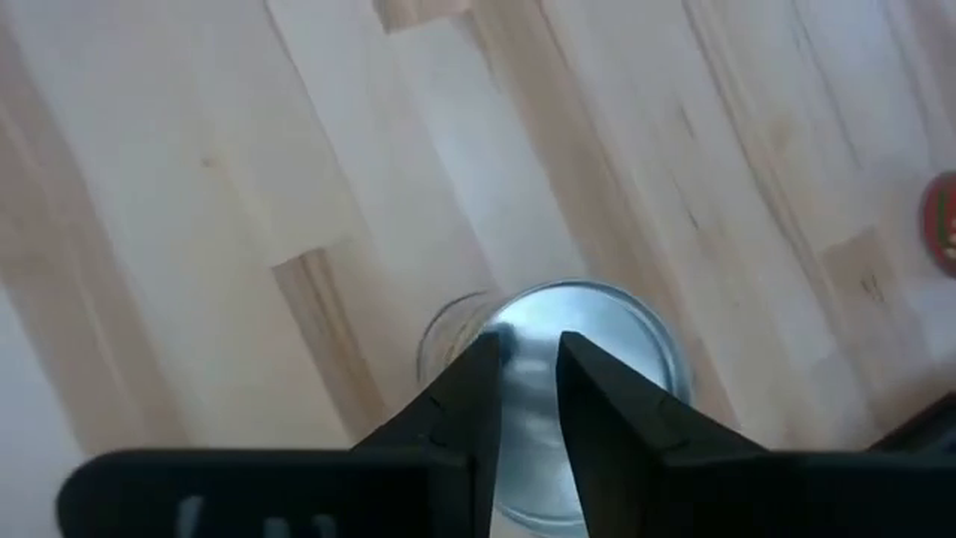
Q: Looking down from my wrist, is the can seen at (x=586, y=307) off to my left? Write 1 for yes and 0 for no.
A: 0
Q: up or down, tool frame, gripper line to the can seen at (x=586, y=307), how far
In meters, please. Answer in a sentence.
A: Moving 0.001 metres up aligns it.
